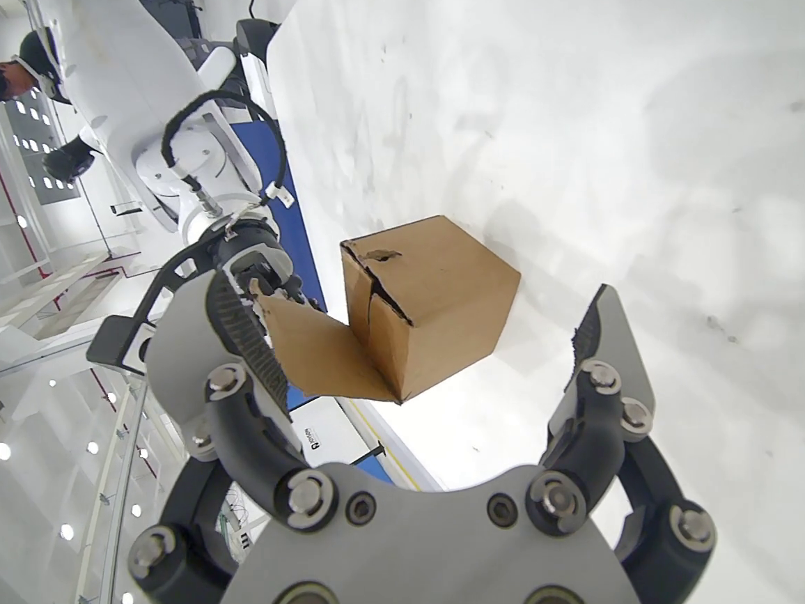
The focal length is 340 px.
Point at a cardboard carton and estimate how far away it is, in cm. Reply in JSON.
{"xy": [428, 295], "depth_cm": 18.0}
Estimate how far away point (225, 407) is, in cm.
6.9
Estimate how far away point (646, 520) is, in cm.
7.0
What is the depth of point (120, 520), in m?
4.08
